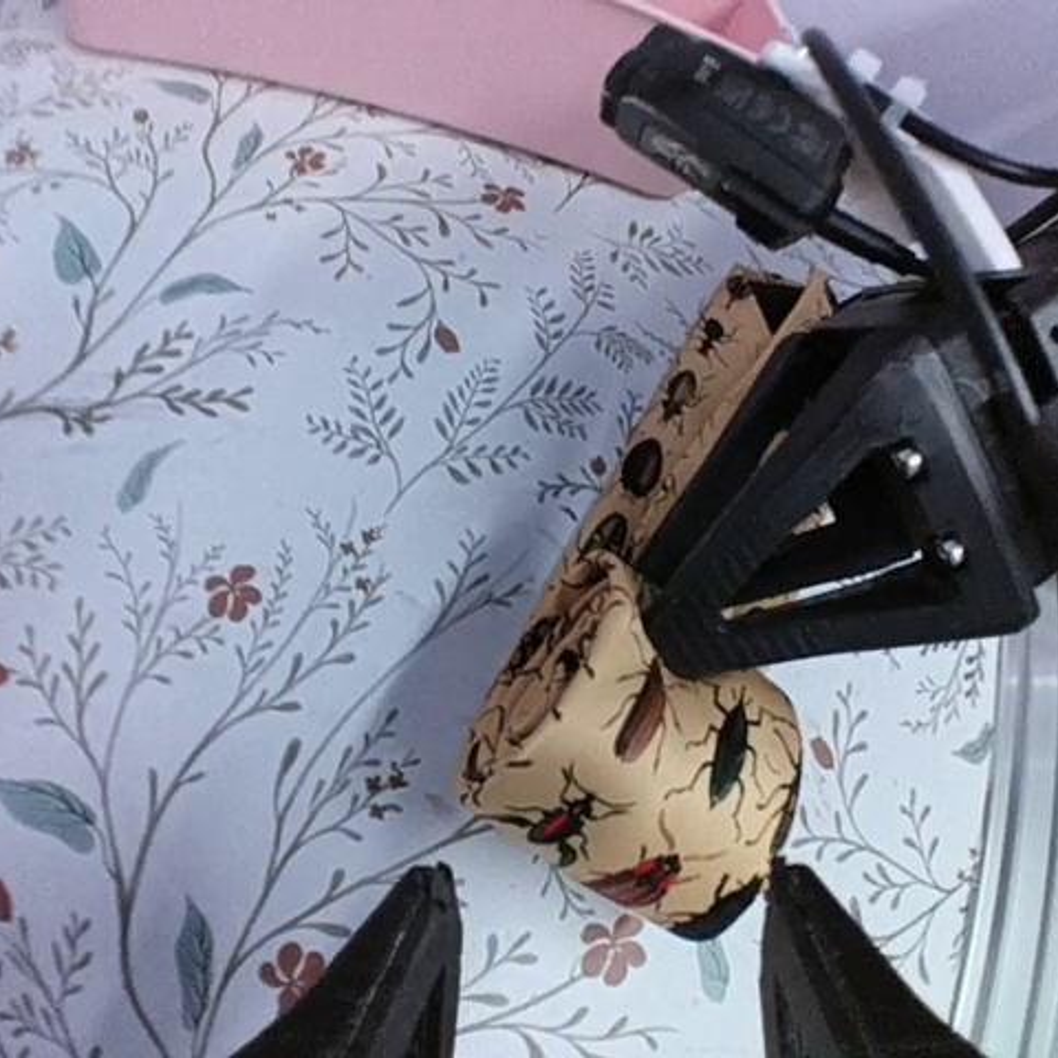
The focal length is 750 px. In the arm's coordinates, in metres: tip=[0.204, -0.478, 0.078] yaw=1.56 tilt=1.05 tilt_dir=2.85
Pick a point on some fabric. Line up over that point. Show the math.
Fabric: pixel (378, 347)
Where the gripper would land: (465, 905)
Gap right in the picture ≈ -0.041 m
Gap up in the picture ≈ 0.148 m
Picture right, in the arm's axes = (cos(yaw), sin(yaw)) = (cos(1.56), sin(1.56)) = (0.011, 1.000)
Picture up, in the arm's axes = (-sin(yaw), cos(yaw)) = (-1.000, 0.011)
Move = gap right × picture right + gap up × picture up = -0.041 × (0.011, 1.000) + 0.148 × (-1.000, 0.011) = (-0.148, -0.039) m
New position = tip + move = (0.204, -0.478) + (-0.148, -0.039) = (0.056, -0.517) m
Length of the move = √((-0.148)² + (-0.039)²) = 0.153 m
Lined up to begin with (within 0.02 m)? 0.153 ≥ 0.02, so no
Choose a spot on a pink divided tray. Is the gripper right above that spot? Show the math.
Pink divided tray: pixel (510, 71)
Where the gripper would land: (465, 905)
Gap right in the picture ≈ -0.026 m (measured in the arm's xy plane; from this camera angle, the point appears right of the landing spot)
Gap up in the picture ≈ 0.267 m
Picture right, in the arm's axes = (cos(yaw), sin(yaw)) = (cos(1.56), sin(1.56)) = (0.011, 1.000)
Picture up, in the arm's axes = (-sin(yaw), cos(yaw)) = (-1.000, 0.011)
Move = gap right × picture right + gap up × picture up = -0.026 × (0.011, 1.000) + 0.267 × (-1.000, 0.011) = (-0.267, -0.023) m
New position = tip + move = (0.204, -0.478) + (-0.267, -0.023) = (-0.063, -0.501) m
Length of the move = √((-0.267)² + (-0.023)²) = 0.268 m
Lined up (within 0.02 m)? 0.268 ≥ 0.02, so no
